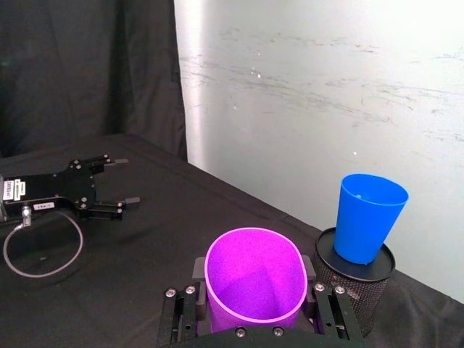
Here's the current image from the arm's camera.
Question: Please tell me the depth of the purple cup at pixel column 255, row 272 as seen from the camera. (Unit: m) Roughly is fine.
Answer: ~0.17 m

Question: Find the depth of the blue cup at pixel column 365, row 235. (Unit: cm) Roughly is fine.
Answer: ~28 cm

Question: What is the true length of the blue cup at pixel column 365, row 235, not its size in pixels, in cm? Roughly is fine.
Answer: ~10 cm

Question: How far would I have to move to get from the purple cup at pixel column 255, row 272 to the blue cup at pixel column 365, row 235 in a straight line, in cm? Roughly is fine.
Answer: ~16 cm

